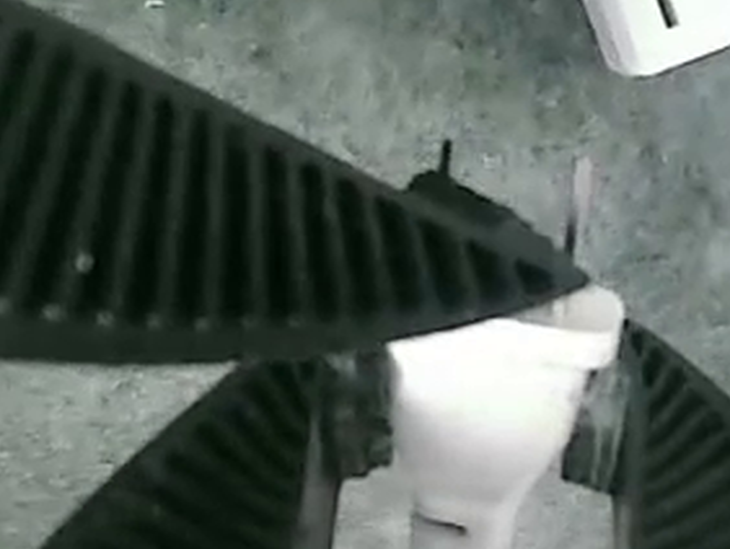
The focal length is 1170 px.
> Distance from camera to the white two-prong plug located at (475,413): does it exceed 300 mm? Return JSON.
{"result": false}
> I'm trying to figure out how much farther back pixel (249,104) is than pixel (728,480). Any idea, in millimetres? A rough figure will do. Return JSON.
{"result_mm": 100}
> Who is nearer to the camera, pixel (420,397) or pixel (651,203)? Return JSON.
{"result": "pixel (420,397)"}
